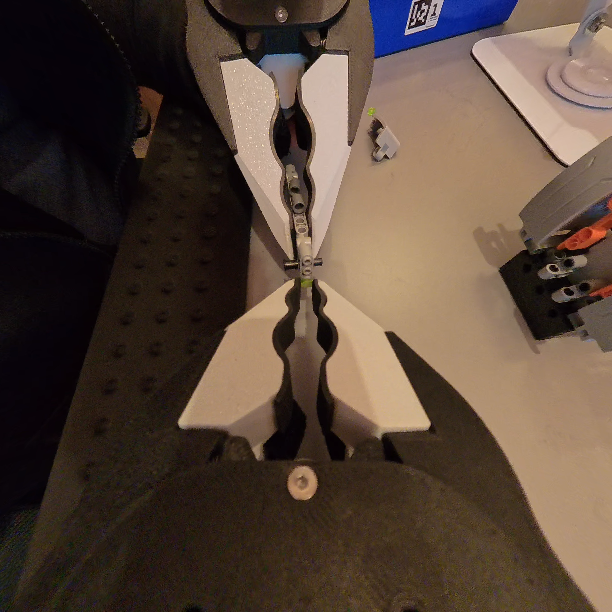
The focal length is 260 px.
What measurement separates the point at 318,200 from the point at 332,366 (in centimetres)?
10.2

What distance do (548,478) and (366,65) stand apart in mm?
242

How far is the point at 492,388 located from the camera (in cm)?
16.1

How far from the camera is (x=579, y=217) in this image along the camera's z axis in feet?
0.48

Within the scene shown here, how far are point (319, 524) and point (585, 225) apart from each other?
21.5cm

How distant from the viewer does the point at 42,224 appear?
0.16 meters

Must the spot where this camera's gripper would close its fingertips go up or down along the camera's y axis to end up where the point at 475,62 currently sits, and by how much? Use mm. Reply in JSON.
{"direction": "up", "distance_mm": 265}

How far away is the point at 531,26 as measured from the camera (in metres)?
0.32

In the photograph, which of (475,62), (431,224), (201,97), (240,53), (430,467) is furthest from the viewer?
(475,62)

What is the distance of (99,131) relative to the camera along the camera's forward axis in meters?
0.20

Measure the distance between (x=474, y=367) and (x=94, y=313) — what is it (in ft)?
0.85

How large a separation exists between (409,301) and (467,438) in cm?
13.5

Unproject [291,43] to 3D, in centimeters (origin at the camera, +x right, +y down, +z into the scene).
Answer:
(-0.7, -13.5, 13.2)

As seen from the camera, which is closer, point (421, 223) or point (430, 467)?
point (430, 467)

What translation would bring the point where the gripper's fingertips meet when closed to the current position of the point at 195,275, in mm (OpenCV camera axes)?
(-78, -7, 28)

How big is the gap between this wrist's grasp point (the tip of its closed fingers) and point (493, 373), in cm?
13.4

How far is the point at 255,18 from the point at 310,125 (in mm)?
49

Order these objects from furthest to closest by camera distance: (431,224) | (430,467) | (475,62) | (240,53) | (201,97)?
1. (475,62)
2. (201,97)
3. (431,224)
4. (240,53)
5. (430,467)

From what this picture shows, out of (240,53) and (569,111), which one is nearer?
(240,53)

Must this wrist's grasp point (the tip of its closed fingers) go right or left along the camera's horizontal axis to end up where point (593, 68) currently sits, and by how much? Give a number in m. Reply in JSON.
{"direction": "right", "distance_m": 0.291}

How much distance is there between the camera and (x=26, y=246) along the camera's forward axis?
0.14 m

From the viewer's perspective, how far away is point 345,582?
0.04 m

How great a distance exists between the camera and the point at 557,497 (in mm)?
138

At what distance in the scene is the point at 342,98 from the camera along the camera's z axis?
0.439 ft

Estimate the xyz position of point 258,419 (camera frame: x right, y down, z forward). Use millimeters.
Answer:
(-12, 30, 67)

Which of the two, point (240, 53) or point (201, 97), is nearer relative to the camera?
point (240, 53)

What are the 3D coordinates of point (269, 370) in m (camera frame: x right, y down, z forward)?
(-0.011, 0.020, 0.078)
